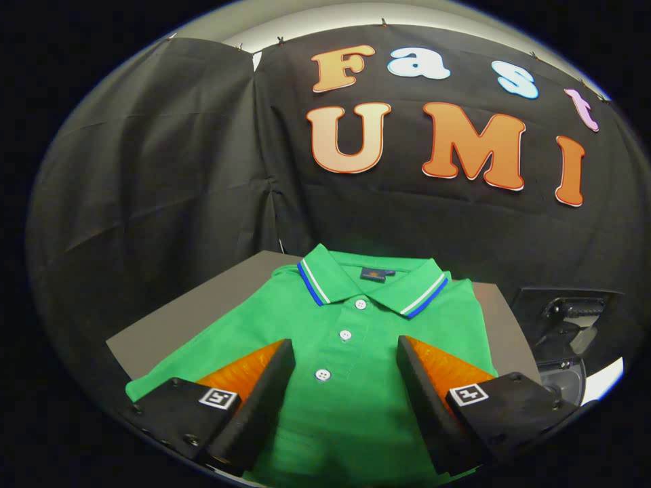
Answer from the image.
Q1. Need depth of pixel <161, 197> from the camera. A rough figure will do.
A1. approx. 60 cm

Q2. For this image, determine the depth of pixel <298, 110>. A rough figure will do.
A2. approx. 81 cm

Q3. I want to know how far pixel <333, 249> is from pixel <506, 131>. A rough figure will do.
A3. approx. 95 cm

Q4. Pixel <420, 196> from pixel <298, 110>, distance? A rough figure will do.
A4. approx. 68 cm

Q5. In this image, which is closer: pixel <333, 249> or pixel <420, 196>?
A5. pixel <420, 196>

